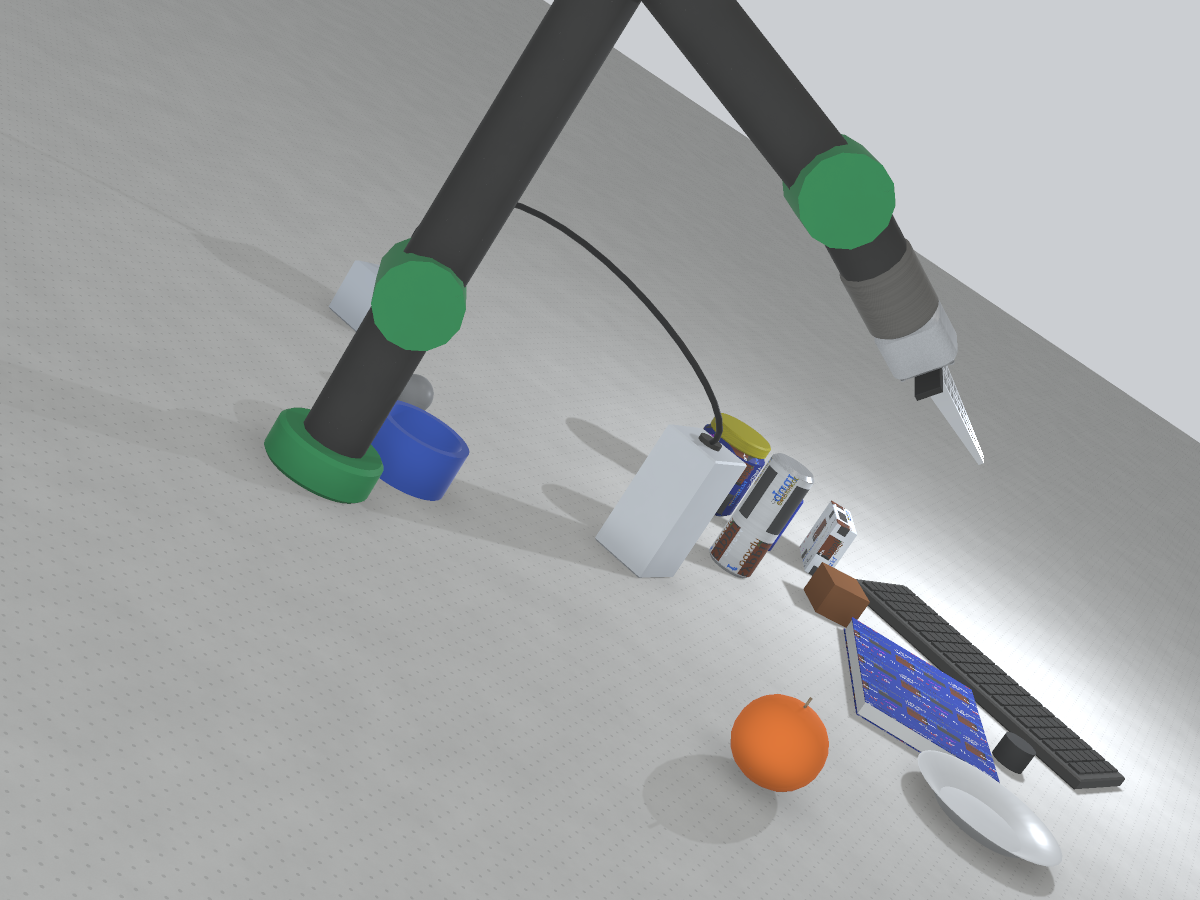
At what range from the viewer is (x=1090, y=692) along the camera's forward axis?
237.1cm

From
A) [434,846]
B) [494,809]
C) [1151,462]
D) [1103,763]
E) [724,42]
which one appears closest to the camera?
[434,846]

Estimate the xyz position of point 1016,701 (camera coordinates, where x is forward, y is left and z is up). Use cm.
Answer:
(207.8, -47.3, -28.6)

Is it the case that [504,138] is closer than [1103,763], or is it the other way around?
[504,138]

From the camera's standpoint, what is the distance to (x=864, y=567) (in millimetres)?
2287

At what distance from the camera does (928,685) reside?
6.381ft

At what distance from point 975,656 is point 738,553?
37.9 cm

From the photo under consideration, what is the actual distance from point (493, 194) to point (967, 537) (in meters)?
1.500

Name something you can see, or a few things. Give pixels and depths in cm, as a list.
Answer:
- cylinder [1013, 752]: 190.2 cm

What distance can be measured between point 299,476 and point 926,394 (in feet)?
1.707

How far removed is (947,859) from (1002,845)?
11.6 cm

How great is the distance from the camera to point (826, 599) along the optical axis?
2004 millimetres

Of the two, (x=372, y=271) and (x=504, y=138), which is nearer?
(x=504, y=138)

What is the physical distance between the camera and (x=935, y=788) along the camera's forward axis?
1704mm

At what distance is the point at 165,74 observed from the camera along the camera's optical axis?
2497 mm

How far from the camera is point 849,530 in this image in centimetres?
210.7

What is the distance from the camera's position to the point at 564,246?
117.75 inches

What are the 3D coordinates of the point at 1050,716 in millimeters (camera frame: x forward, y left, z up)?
(2107, -519, -307)
